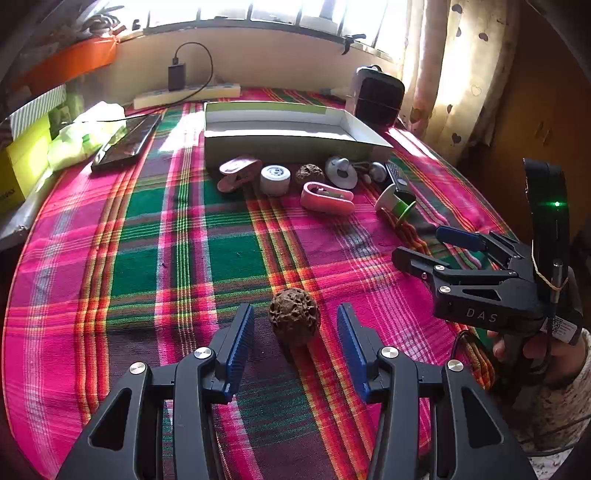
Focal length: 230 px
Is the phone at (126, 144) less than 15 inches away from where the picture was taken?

yes

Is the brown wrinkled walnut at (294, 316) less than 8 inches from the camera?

yes

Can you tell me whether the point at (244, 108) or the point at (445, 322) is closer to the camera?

the point at (445, 322)

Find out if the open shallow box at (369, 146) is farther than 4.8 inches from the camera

yes

